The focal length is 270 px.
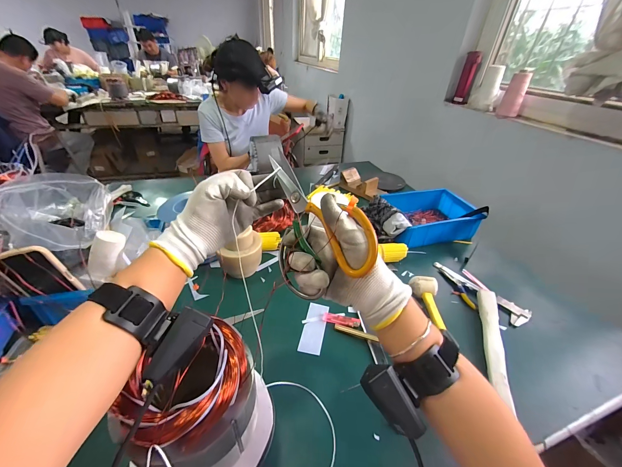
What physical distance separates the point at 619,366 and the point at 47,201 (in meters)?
1.326

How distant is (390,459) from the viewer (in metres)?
0.390

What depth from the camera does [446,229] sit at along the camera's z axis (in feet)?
2.676

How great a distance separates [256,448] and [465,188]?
1740 millimetres

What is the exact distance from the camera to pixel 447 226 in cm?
81.0

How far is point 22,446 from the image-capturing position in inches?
6.64

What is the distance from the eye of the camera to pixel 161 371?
9.65 inches

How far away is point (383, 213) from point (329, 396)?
1.755 ft

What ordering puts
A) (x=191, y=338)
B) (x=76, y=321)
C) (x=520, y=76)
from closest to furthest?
1. (x=76, y=321)
2. (x=191, y=338)
3. (x=520, y=76)

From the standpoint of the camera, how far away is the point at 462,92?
4.637 ft

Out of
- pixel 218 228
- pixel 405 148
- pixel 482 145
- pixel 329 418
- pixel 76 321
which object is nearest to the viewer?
pixel 76 321

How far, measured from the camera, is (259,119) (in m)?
1.329

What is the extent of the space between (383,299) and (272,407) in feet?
0.953

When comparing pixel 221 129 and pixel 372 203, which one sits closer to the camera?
pixel 372 203

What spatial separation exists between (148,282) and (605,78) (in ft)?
4.046

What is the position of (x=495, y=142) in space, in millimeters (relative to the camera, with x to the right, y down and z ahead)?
(981, -485, 1411)

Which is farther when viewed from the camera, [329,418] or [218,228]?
[329,418]

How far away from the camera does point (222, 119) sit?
1.233 m

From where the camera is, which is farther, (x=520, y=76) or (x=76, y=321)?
(x=520, y=76)

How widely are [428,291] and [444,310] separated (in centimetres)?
9.7

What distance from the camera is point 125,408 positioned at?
0.271m

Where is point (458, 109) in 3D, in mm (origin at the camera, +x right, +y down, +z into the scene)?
(915, -767, 1647)

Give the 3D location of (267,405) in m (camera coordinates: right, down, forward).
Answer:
(-0.069, 0.275, 0.424)
